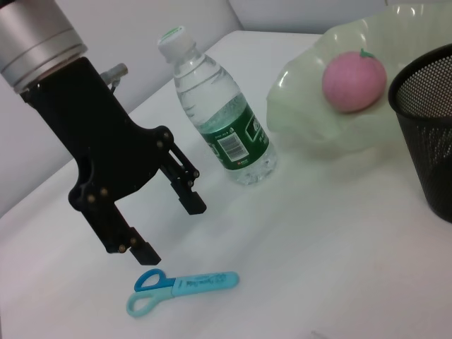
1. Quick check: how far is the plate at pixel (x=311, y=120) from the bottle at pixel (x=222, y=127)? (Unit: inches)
Roughly 4.5 inches
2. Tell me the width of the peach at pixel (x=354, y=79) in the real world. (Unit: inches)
Roughly 2.5 inches
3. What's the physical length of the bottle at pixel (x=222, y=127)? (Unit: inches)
Roughly 7.1 inches
